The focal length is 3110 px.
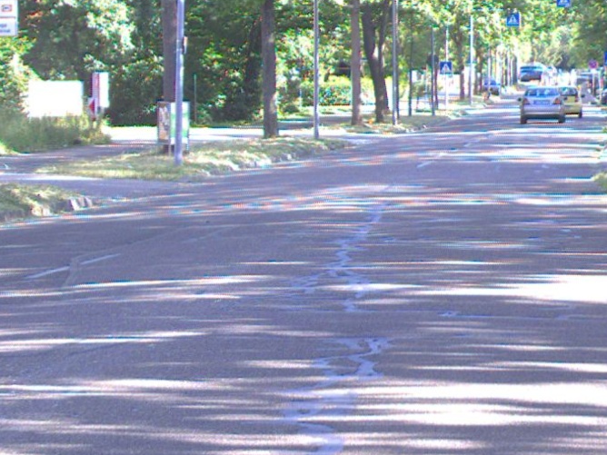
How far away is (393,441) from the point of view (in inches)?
514

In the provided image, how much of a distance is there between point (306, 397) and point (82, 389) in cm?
126

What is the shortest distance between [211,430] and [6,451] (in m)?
1.10

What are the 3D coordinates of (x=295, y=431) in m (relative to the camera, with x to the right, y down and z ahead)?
(-0.03, 0.87, 13.49)

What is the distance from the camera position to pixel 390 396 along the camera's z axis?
14875mm

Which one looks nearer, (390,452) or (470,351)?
(390,452)

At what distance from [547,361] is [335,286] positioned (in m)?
6.02

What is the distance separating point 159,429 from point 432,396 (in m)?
1.79

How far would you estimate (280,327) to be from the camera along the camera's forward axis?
19100 millimetres

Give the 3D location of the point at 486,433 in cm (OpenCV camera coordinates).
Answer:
(79, 88, 1342)

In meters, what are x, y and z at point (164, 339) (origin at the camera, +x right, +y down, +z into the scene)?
(-0.82, 0.65, 18.43)

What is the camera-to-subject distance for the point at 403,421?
542 inches

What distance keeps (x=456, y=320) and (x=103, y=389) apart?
4555 millimetres

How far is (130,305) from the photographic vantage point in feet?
68.6

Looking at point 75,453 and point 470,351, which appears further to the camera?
point 470,351

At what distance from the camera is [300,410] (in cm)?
1433

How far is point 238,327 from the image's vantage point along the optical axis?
1908 centimetres

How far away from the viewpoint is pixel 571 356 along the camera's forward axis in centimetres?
1709

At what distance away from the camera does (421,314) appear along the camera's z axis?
1978 cm

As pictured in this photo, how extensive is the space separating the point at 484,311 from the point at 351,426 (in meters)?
6.90
